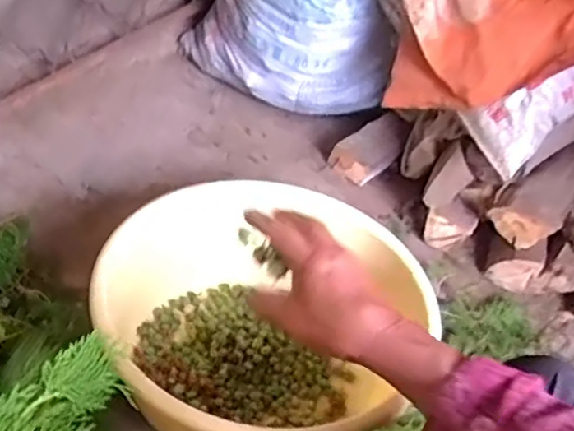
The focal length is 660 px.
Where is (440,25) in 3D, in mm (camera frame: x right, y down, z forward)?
(222, -281, 1111)

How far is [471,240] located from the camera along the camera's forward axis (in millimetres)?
1253

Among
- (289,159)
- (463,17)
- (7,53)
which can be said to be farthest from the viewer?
(289,159)

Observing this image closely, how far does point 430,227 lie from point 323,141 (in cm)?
33.3

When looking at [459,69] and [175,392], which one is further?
[459,69]

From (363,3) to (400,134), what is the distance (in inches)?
10.20

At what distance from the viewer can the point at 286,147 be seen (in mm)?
1401

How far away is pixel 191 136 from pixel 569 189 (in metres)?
0.70

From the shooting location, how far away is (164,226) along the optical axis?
1.02 meters

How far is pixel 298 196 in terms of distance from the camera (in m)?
1.02

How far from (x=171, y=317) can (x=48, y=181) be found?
40.1 centimetres

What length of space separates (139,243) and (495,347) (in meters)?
0.59

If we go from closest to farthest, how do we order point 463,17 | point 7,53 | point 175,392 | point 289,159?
1. point 175,392
2. point 463,17
3. point 7,53
4. point 289,159

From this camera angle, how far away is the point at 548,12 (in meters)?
1.00

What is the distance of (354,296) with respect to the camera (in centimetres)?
45.8

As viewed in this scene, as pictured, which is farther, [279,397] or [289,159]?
[289,159]

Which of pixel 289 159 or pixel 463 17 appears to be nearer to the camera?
pixel 463 17

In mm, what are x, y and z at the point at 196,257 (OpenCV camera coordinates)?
(-150, 71, 1057)

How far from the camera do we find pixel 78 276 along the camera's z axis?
3.566ft

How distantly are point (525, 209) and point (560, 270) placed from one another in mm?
114

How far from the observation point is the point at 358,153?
1327mm

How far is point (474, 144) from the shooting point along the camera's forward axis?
1.17 m

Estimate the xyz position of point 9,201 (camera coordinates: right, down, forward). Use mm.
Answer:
(-510, -26, 1155)
